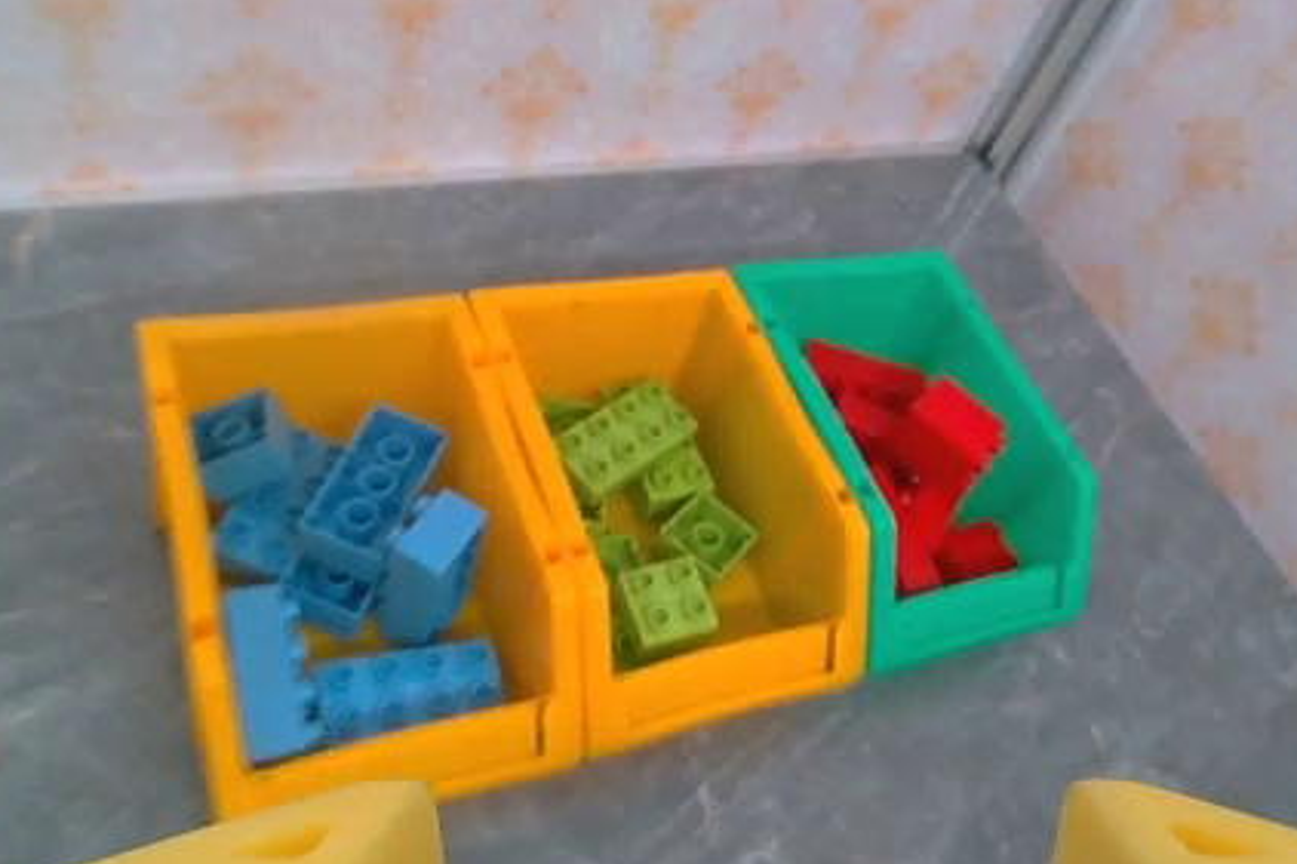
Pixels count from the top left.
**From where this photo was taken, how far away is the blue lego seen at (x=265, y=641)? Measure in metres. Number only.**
0.410

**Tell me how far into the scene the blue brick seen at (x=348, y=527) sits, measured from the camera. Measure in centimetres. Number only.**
43.3

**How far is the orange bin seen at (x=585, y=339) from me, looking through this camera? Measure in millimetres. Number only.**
516

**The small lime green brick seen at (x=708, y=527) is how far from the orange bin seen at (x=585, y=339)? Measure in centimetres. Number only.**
9.5

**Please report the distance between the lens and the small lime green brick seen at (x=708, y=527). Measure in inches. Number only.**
20.1

